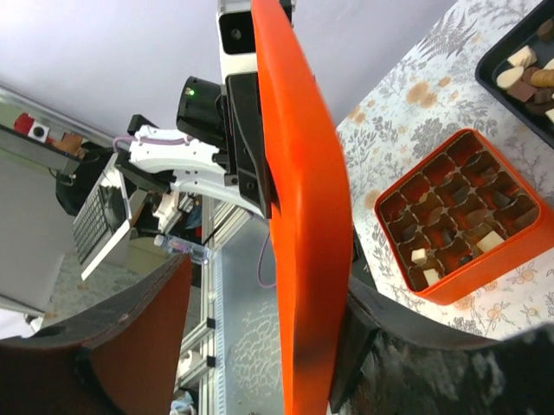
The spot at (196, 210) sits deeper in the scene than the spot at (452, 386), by sixty-two inches.
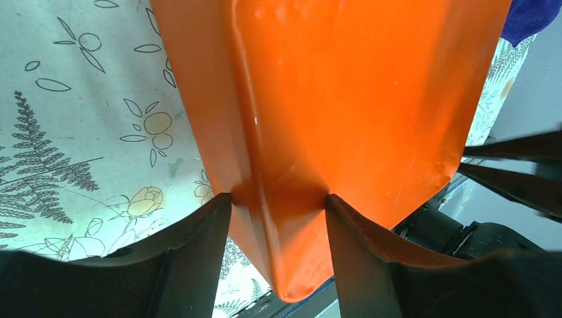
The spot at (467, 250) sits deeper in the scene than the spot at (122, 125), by nine inches.
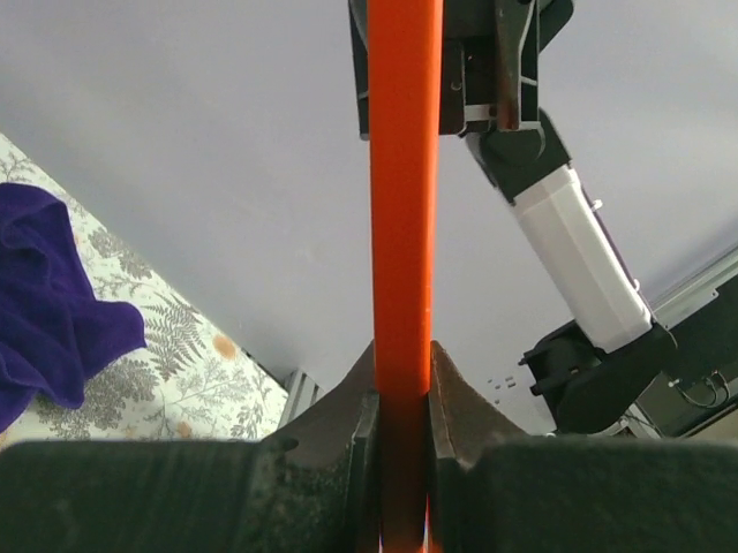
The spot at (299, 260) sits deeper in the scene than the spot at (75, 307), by eleven inches.
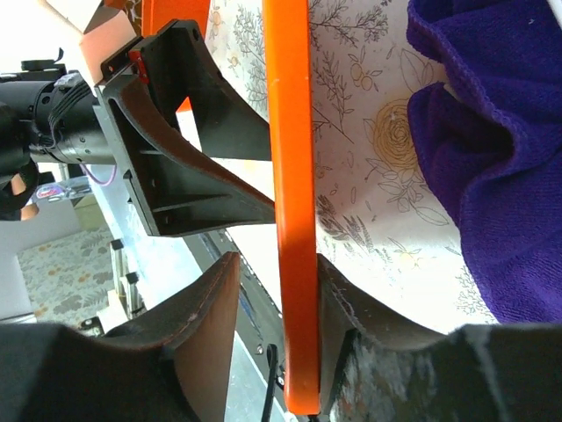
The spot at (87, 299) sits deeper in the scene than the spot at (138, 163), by seventy-six inches.
